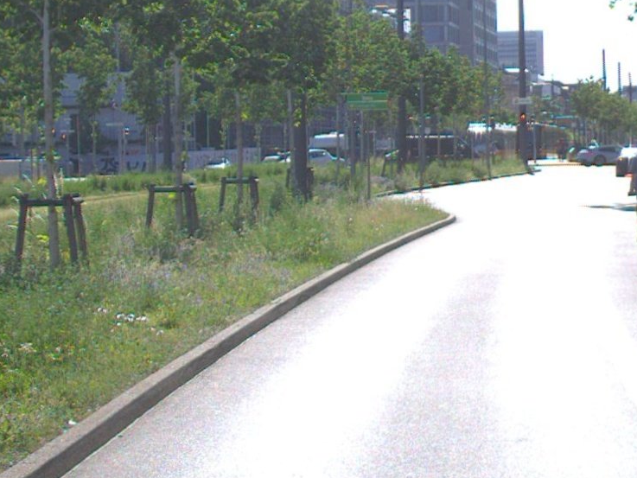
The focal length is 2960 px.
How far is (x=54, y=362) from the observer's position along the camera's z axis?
18.7 metres

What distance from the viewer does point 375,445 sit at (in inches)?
634

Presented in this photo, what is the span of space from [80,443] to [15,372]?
1645mm

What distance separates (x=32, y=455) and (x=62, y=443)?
0.47 m

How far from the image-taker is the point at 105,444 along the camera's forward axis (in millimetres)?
15057

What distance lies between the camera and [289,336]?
24.8 meters

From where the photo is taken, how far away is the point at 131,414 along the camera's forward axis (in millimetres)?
16307

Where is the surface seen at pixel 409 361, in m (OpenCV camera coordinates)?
(0.67, 0.90, 21.85)

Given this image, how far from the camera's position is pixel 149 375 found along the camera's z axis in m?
19.2

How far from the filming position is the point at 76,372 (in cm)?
1806

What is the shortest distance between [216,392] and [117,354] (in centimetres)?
87

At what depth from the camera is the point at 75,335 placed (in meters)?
19.2

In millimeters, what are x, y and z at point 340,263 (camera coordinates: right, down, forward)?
(275, 297, 36924)

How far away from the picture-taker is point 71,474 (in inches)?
545

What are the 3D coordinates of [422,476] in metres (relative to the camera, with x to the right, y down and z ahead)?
(0.51, 1.15, 14.42)
